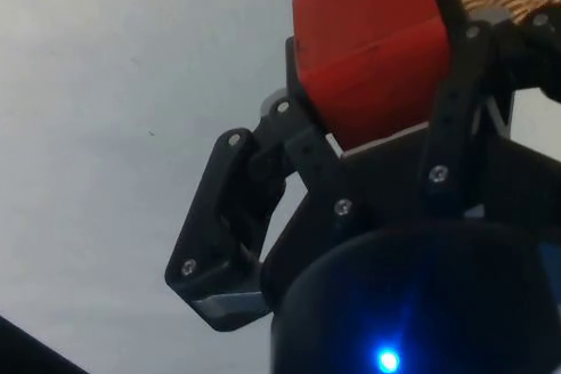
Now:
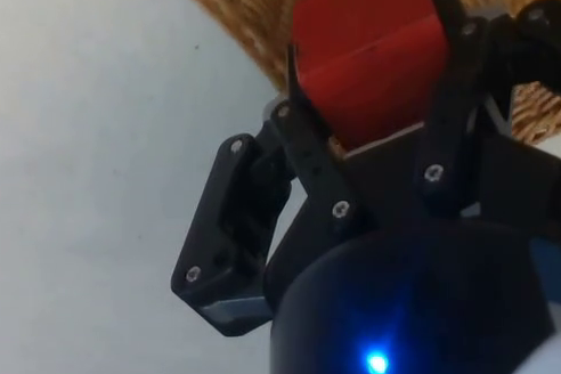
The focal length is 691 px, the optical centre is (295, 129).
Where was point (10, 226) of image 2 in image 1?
[32, 112]
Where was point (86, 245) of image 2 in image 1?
[100, 139]
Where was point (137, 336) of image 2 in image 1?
[137, 241]
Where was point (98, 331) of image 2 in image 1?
[101, 232]
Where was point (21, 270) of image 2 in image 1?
[35, 161]
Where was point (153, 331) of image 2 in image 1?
[153, 236]
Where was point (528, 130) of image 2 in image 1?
hidden
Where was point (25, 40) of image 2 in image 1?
out of view
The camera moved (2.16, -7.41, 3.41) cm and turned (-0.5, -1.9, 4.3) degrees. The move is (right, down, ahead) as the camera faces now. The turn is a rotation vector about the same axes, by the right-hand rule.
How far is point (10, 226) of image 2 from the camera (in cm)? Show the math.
Match in image 1: (32, 112)
Lens distortion: small
Corrected for the turn = (32, 112) rotated by (0.5, 1.9, -4.3) degrees = (57, 125)
Shift in y = 125 - 226 = -101 px
Pixels from centre = 125 - 129 = -4 px
Depth = (focal length × move down - pixels from centre × move ahead) / shift = (691 × (-7.41) - (-4) × 3.41) / (-101) = (-5120.31 - (-13.64)) / (-101) = -5106.67 / (-101) = 50.6 cm
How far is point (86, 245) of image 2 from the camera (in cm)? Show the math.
Match in image 1: (100, 139)
Lens distortion: small
Corrected for the turn = (100, 139) rotated by (0.5, 1.9, -4.3) degrees = (126, 147)
Shift in y = 147 - 245 = -98 px
Pixels from centre = 147 - 129 = 18 px
Depth = (focal length × move down - pixels from centre × move ahead) / shift = (691 × (-7.41) - 18 × 3.41) / (-98) = (-5120.31 - 61.38) / (-98) = -5181.69 / (-98) = 52.9 cm
